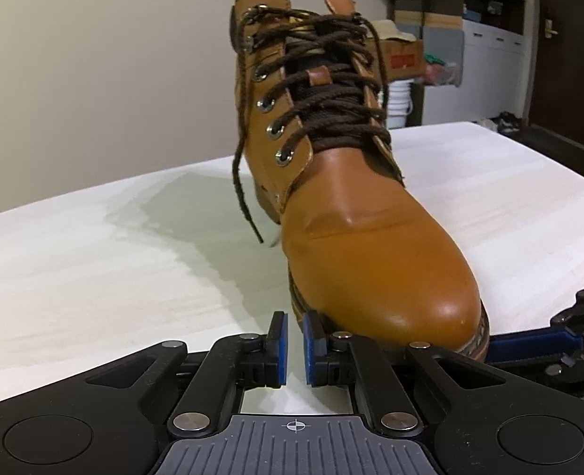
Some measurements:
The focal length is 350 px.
[request] Does pixel 70,142 sit beyond the 2m mark from the camera? Return a boolean.
[reply] false
[request] What's the straight distance from pixel 161,86 over to pixel 171,149? In meters, please.
[reply] That's roughly 0.32m.
[request] Estimate depth: pixel 161,86. In meters, please.
[reply] Pixel 161,86 sits about 1.43m away.
[request] I need to know which of pixel 127,366 and pixel 131,206 is farther from the camera.
[reply] pixel 131,206
[request] how far away is pixel 117,96 from pixel 463,14
In meters, please.
[reply] Around 2.25m.
